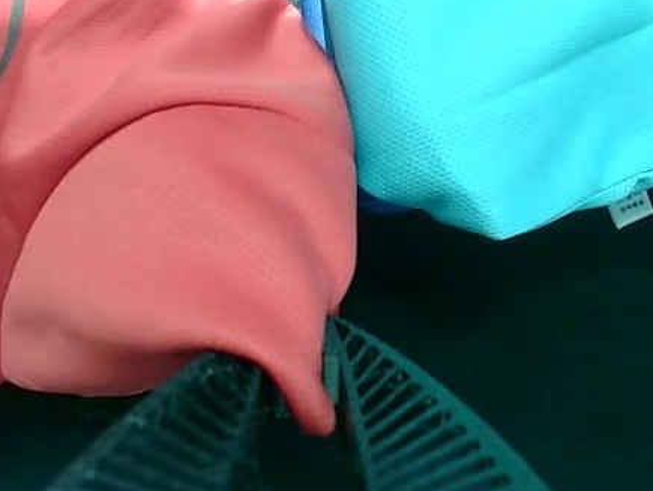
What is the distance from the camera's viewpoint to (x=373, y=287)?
10.11 inches

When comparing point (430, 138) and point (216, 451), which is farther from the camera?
point (430, 138)

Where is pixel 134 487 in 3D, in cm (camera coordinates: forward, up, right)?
(9.0, -3.1, -2.5)

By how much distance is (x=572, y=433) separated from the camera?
0.27m

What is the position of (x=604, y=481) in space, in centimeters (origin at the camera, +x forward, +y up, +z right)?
(27.1, -9.2, 10.8)

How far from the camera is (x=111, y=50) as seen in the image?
6.25 inches

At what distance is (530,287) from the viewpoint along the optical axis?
0.859ft

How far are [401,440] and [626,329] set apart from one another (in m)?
0.20

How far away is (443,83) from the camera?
0.576ft

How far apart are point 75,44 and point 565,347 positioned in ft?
0.67

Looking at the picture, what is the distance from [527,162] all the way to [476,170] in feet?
0.05

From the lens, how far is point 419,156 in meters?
0.18

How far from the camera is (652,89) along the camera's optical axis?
19.0 cm

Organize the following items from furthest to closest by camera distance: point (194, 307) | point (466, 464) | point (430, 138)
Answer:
point (430, 138) → point (194, 307) → point (466, 464)

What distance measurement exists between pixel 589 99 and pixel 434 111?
0.05 metres

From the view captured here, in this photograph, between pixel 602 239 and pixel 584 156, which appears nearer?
pixel 584 156

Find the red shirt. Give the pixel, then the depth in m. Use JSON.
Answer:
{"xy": [171, 218], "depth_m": 0.134}

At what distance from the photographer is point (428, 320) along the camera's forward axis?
0.26m
